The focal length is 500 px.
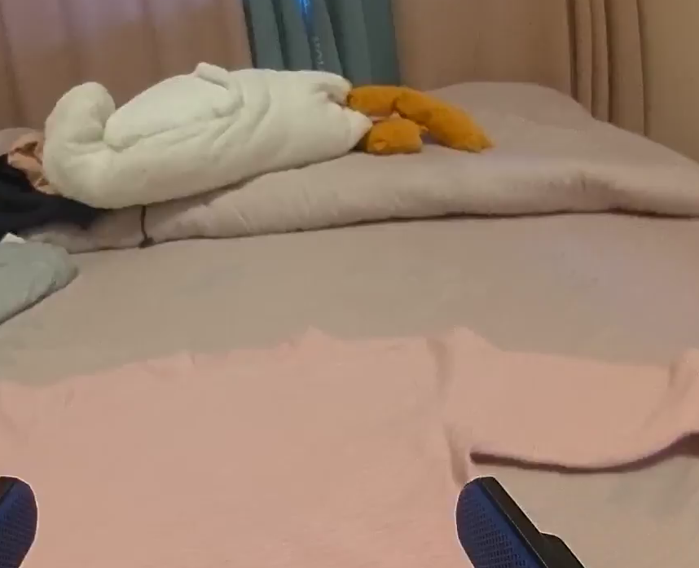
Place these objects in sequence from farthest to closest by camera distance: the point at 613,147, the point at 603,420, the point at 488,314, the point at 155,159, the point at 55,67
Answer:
the point at 55,67 > the point at 613,147 > the point at 155,159 > the point at 488,314 > the point at 603,420

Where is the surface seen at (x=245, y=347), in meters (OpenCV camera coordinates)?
(-0.101, 0.062, 0.480)

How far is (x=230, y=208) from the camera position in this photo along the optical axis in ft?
2.40

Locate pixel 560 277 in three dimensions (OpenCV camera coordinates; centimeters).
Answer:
(25.5, -1.3, 56.4)

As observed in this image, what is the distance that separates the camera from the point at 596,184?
707 mm

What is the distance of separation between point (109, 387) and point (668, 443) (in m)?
0.49

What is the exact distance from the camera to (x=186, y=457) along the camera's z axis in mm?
343

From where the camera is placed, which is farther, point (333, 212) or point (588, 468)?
point (333, 212)

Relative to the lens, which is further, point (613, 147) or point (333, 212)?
point (613, 147)

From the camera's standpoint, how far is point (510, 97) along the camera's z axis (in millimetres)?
1204

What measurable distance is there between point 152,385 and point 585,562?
382 mm

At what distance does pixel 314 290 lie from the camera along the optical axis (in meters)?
0.57

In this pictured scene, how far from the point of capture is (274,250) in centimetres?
68.4

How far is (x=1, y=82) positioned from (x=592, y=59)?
74.90 inches

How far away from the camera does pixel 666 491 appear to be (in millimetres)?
285

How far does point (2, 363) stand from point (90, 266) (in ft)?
0.84

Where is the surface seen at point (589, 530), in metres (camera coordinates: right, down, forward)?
(0.163, 0.150, 0.270)

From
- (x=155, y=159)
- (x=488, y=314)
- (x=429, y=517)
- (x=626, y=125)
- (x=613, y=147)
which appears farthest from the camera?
(x=626, y=125)

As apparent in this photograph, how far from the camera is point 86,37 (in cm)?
126.6

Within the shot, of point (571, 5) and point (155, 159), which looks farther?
point (571, 5)

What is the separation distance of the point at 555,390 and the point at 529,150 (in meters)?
0.57

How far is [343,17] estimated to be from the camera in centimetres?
128.4

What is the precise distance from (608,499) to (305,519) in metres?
0.21
